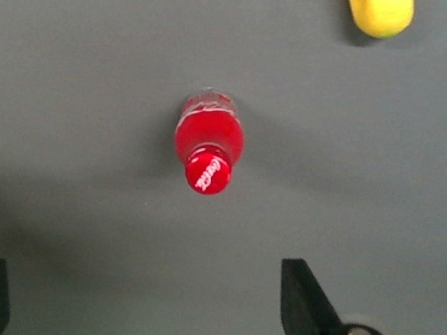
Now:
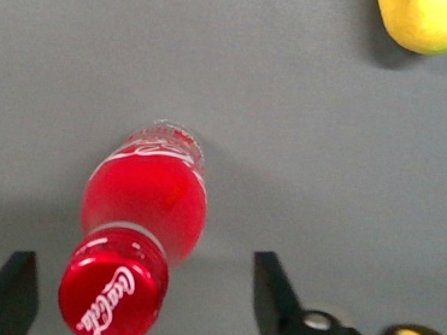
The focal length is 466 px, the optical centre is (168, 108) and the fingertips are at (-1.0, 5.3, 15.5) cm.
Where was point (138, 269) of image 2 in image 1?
[220, 160]
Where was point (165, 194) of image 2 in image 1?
[224, 129]
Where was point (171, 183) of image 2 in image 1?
[226, 124]
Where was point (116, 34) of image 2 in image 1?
[173, 31]
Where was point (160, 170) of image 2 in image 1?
[219, 118]
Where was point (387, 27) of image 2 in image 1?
[355, 19]
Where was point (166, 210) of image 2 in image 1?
[226, 136]
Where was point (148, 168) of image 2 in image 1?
[213, 117]
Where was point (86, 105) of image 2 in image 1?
[156, 81]
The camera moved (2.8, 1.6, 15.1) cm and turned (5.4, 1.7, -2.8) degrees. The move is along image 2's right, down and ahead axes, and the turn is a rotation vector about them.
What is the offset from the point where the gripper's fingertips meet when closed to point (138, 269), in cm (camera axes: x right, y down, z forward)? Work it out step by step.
In image 1: (220, 160)
Lens distortion: small
Without the rotation = (220, 160) rotated by (-5.4, -1.7, 2.8) degrees = (203, 207)
Parallax in x = 203 - 138 = 65 px
Pixels from centre = 203 - 168 = 35 px
Depth = (focal length * move right - pixels from centre * move ahead) / parallax = (466 * 2.8 - 35 * 15.1) / 65 = (1304.8 - 528.5) / 65 = 776.3 / 65 = 11.9 cm
Right of the camera = (x - centre x) * depth / focal length = (138 - 168) * 11.9 / 466 = -0.8 cm
Down from the camera = (y - centre y) * depth / focal length = (269 - 108) * 11.9 / 466 = 4.1 cm
Offset = (right, down, depth) - fingertips = (-0.8, 4.1, 11.9) - (-1.0, 5.3, 15.5) = (0.2, -1.2, -3.6) cm
Would the fingertips close on that exact spot? maybe
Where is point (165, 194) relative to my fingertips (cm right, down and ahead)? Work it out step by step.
In image 1: (224, 129)
Lens distortion: small
Without the rotation = (224, 129) rotated by (-5.4, -1.7, 2.8) degrees = (208, 176)
Parallax in x = 208 - 165 = 43 px
Pixels from centre = 208 - 168 = 40 px
Depth = (focal length * move right - pixels from centre * move ahead) / parallax = (466 * 2.8 - 40 * 15.1) / 43 = (1304.8 - 604) / 43 = 700.8 / 43 = 16.3 cm
Right of the camera = (x - centre x) * depth / focal length = (165 - 168) * 16.3 / 466 = -0.1 cm
Down from the camera = (y - centre y) * depth / focal length = (194 - 108) * 16.3 / 466 = 3.0 cm
Offset = (right, down, depth) - fingertips = (-0.1, 3.0, 16.3) - (-1.0, 5.3, 15.5) = (0.9, -2.3, 0.8) cm
Would the fingertips close on that exact spot? no
